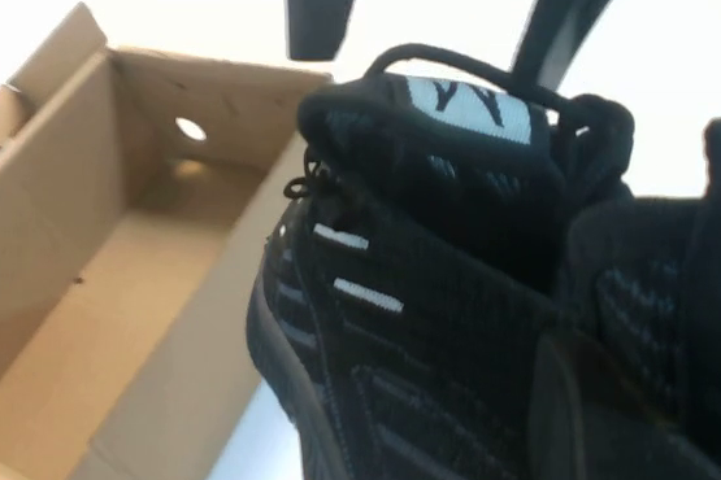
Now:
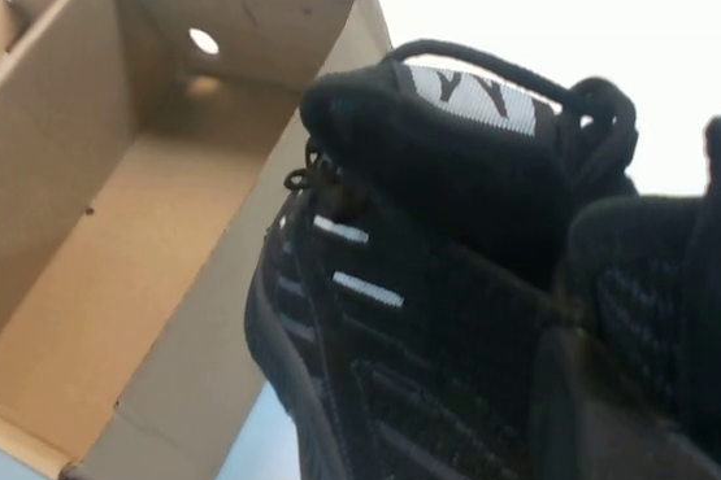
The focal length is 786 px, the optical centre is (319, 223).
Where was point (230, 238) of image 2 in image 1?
[200, 295]
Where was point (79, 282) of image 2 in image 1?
[67, 344]
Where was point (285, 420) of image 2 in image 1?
[249, 470]
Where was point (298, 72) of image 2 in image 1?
[270, 155]
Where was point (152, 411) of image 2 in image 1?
[124, 450]
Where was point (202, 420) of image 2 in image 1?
[170, 464]
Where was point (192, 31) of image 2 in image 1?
[179, 120]
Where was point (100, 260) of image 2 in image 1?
[87, 324]
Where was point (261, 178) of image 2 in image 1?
[229, 243]
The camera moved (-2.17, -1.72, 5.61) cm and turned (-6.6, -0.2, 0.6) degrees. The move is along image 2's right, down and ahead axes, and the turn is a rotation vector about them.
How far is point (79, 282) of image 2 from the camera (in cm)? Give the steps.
In image 1: (67, 344)
Lens distortion: small
Without the rotation = (67, 344) rotated by (6.6, 0.2, -0.6) degrees = (74, 255)
Parallax in y = 255 - 282 = -27 px
Pixels from centre = 255 - 223 = 32 px
Depth = (focal length * move down - pixels from centre * move ahead) / parallax = (786 * (-1.72) - 32 * 5.61) / (-27) = (-1351.92 - 179.52) / (-27) = -1531.44 / (-27) = 56.7 cm
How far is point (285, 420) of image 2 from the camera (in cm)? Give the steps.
In image 1: (249, 470)
Lens distortion: small
Without the rotation = (249, 470) rotated by (6.6, 0.2, -0.6) degrees = (256, 374)
Parallax in y = 374 - 420 = -46 px
Pixels from centre = 374 - 223 = 151 px
Depth = (focal length * move down - pixels from centre * move ahead) / parallax = (786 * (-1.72) - 151 * 5.61) / (-46) = (-1351.92 - 847.11) / (-46) = -2199.03 / (-46) = 47.8 cm
